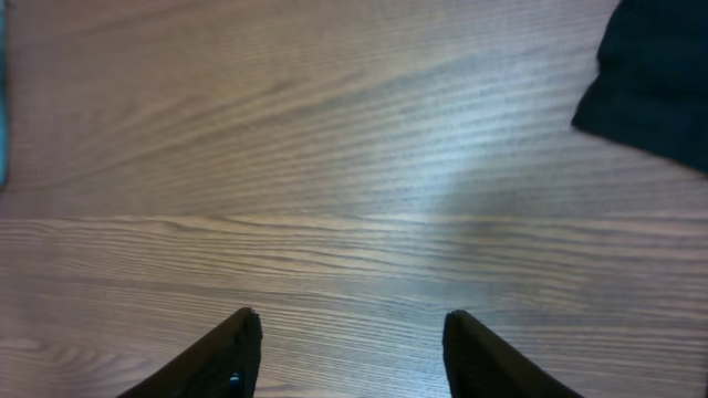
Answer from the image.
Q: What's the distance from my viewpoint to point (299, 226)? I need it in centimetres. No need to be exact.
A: ~33cm.
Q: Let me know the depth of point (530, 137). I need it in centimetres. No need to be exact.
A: ~26cm.
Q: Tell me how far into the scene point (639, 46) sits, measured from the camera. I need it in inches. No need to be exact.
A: ~9in.
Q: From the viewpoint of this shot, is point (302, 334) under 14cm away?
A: No.
